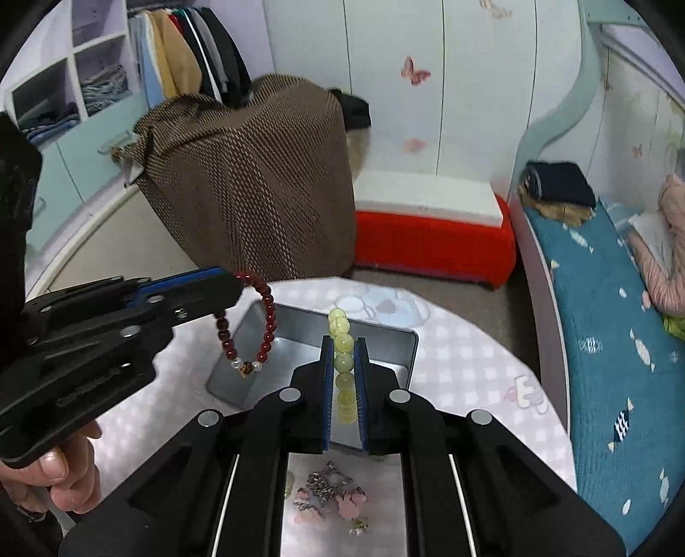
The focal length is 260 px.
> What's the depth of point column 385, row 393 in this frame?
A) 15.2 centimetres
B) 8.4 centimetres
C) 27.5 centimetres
B) 8.4 centimetres
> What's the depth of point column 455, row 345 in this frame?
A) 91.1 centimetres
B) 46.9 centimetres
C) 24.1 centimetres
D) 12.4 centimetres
C) 24.1 centimetres
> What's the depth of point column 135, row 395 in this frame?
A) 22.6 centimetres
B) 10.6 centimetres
A) 22.6 centimetres
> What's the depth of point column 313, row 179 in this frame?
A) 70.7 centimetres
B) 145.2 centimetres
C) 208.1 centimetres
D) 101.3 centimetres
A) 70.7 centimetres
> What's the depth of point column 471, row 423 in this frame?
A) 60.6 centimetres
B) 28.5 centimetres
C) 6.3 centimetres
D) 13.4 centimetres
C) 6.3 centimetres
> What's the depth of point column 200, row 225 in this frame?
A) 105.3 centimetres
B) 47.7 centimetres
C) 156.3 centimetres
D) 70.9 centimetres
D) 70.9 centimetres
